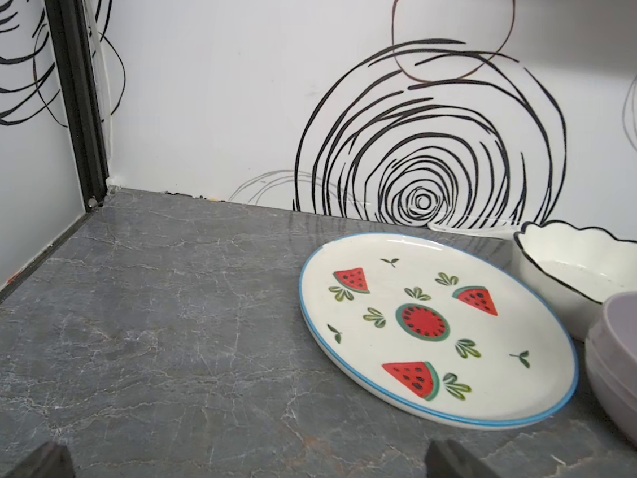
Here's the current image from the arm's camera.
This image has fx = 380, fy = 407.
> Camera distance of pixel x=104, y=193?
approx. 48.5 cm
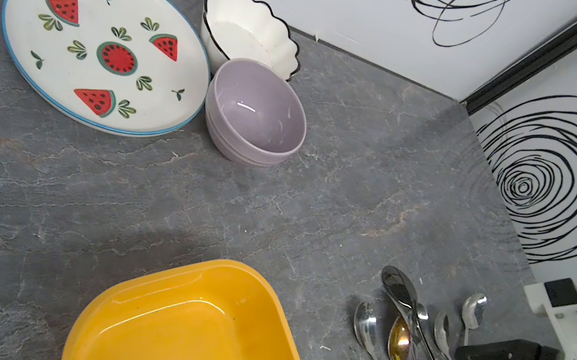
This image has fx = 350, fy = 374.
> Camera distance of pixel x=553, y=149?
approx. 80.5 cm
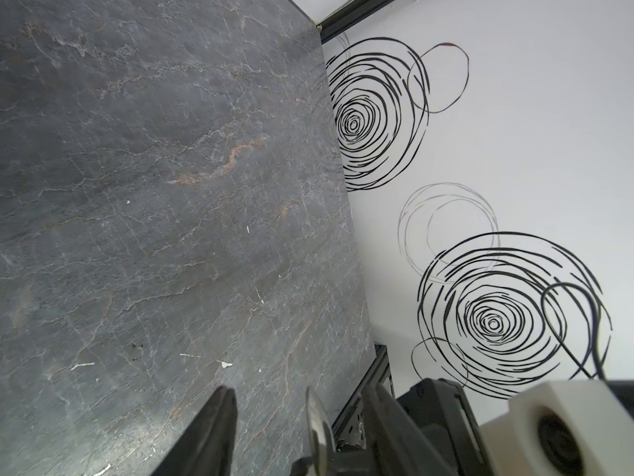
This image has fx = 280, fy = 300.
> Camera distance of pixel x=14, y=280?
approx. 16.7 cm
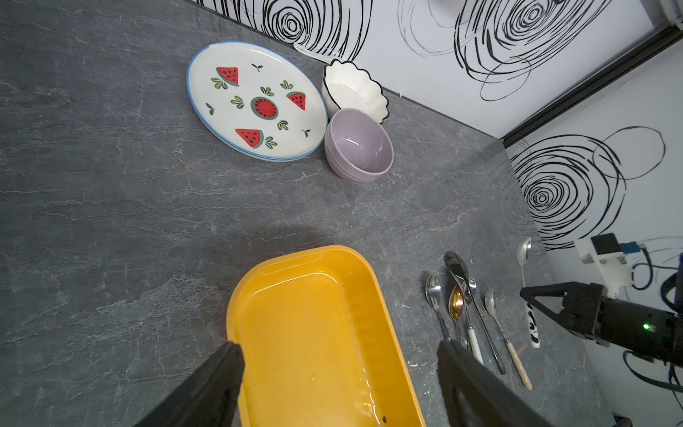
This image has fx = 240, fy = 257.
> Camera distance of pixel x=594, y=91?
approx. 64.5 cm
